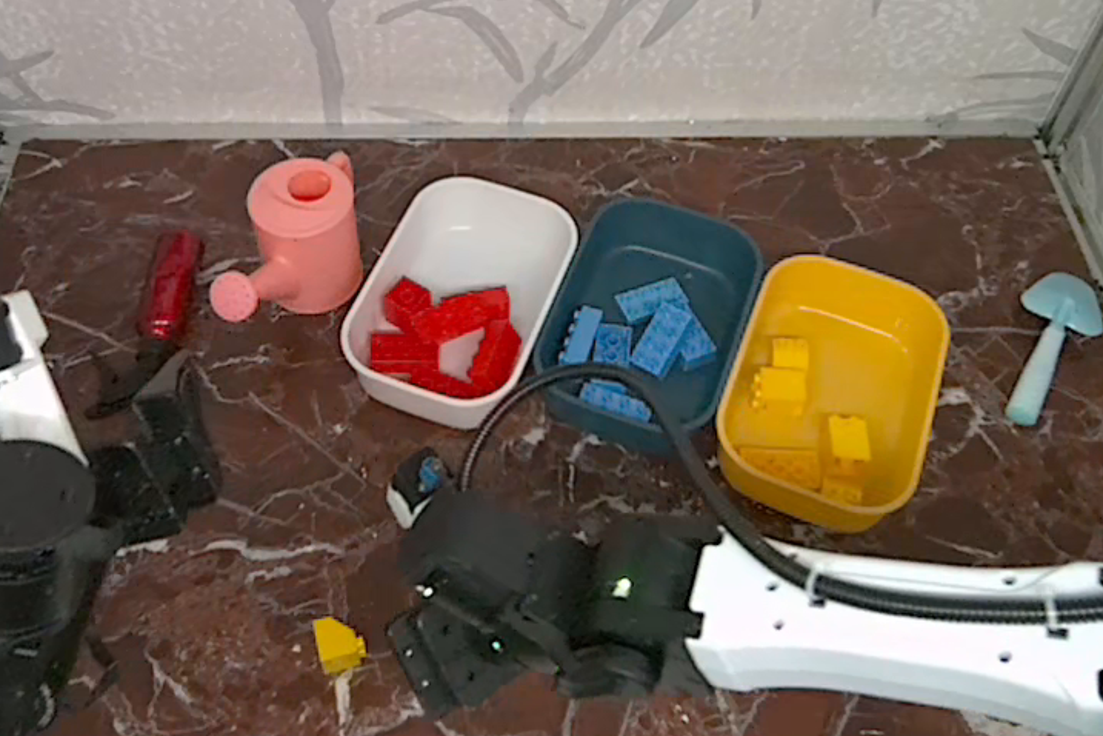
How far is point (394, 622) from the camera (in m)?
0.694
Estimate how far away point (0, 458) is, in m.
0.443
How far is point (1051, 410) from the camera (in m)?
1.003
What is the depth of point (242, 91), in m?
1.235
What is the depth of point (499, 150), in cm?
121.8
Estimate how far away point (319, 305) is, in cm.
107.5
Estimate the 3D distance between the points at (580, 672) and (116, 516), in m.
0.244
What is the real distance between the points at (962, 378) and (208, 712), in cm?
70.8
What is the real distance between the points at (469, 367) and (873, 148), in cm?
52.8
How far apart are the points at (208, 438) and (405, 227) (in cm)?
52.5
